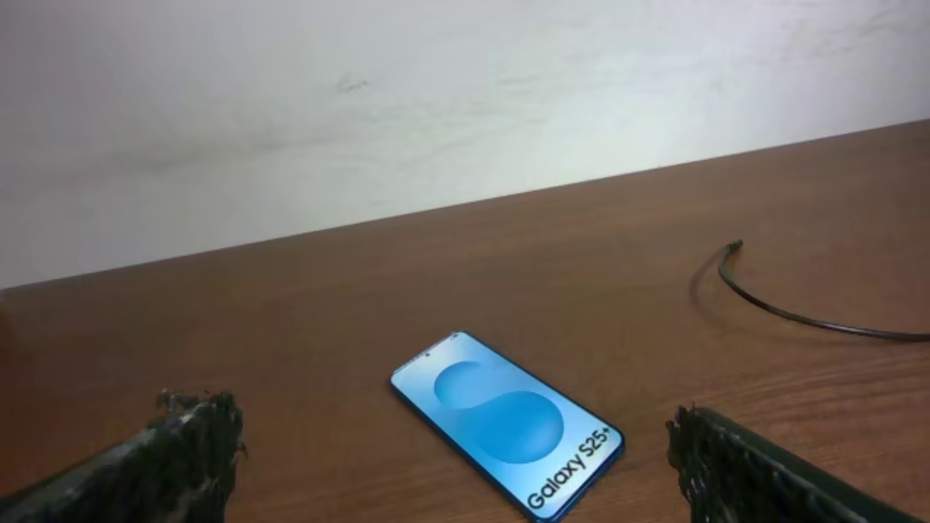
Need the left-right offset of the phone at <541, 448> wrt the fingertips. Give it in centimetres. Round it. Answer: 4 cm to the right.
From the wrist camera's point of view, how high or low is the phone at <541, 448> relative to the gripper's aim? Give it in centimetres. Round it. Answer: 15 cm down.
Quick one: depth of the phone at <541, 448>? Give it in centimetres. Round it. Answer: Approx. 28 cm.
